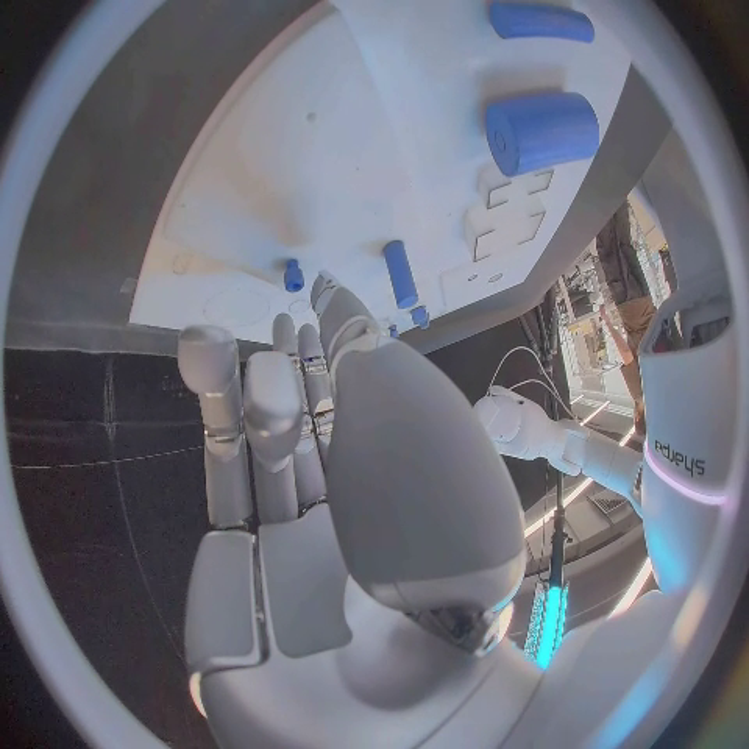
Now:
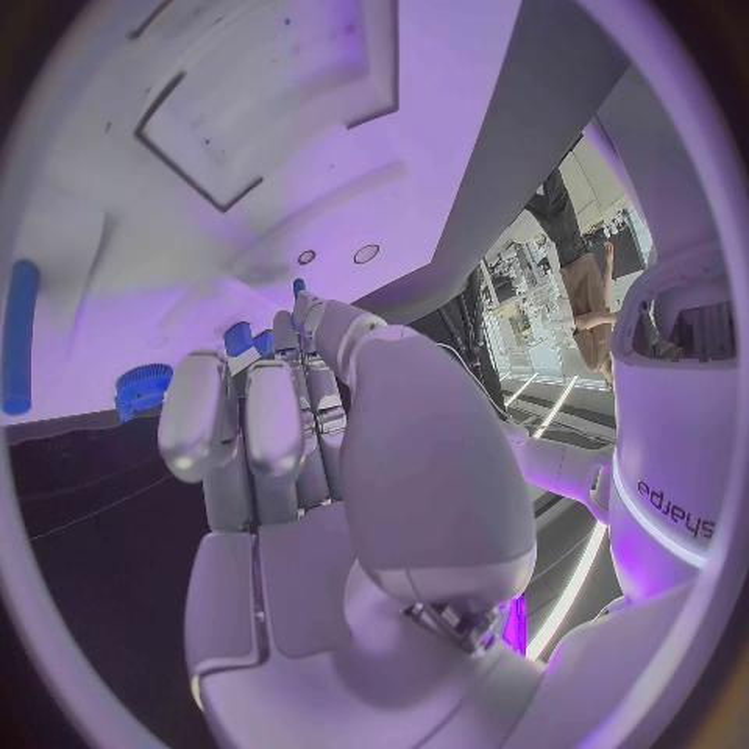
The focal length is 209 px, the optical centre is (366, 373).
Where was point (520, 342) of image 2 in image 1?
[594, 364]
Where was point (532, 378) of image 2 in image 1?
[604, 405]
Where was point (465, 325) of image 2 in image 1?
[541, 334]
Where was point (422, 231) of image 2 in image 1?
[521, 266]
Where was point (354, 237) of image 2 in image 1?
[491, 269]
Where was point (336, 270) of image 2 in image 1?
[475, 284]
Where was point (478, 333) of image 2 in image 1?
[552, 342]
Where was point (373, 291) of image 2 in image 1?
[485, 297]
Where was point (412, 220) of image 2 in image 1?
[518, 261]
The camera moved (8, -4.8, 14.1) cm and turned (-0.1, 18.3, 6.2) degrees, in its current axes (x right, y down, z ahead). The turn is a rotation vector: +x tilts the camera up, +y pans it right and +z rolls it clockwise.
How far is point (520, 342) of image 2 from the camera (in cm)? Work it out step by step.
Match in image 1: (594, 364)
Lens distortion: too large to triangulate
Estimated depth ≈ 260.3 cm
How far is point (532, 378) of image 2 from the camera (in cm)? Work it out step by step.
Match in image 1: (604, 405)
Lens distortion: too large to triangulate
Estimated depth ≈ 360.8 cm
